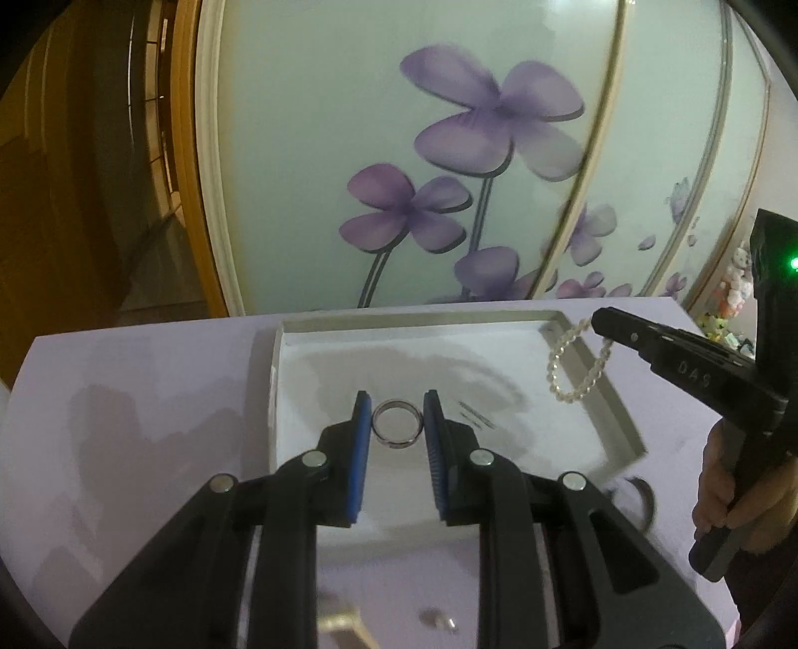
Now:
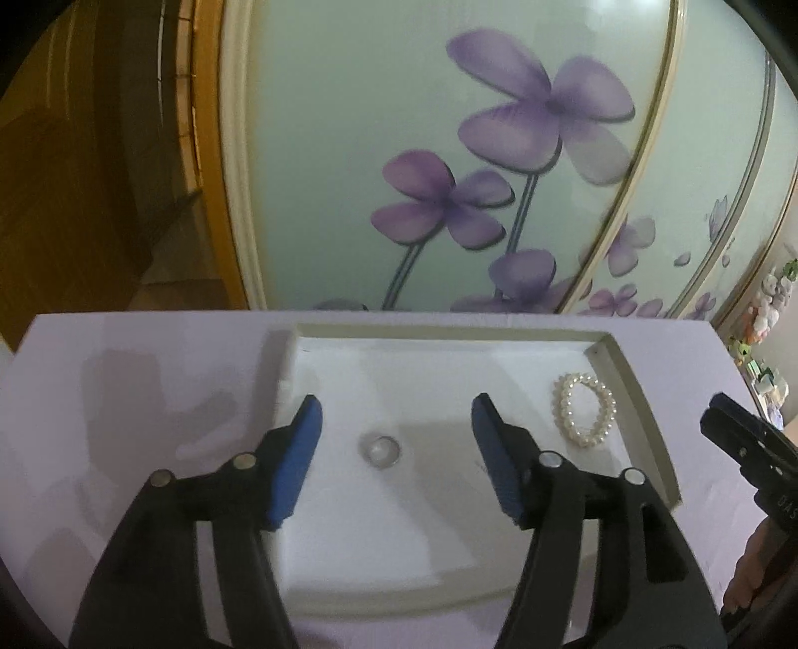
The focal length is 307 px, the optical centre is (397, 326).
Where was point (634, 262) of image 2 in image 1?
[598, 251]
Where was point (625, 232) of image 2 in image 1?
[584, 223]
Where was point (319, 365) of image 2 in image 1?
[302, 357]
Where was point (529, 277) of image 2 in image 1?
[494, 274]
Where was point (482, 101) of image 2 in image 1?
[435, 113]
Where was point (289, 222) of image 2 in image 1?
[263, 240]
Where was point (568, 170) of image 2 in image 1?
[522, 170]
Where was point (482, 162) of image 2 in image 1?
[439, 169]
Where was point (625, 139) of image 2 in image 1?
[576, 134]
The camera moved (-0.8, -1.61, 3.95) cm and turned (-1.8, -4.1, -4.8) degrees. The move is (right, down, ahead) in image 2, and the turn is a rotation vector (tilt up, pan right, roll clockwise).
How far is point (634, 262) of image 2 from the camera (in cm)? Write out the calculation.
Same point in image 1: (598, 251)
Lens distortion: too large to triangulate
Estimated depth ~ 75.5 cm
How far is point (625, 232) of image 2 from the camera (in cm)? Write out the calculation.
Same point in image 1: (584, 223)
Lens distortion: too large to triangulate
Estimated depth ~ 66.0 cm
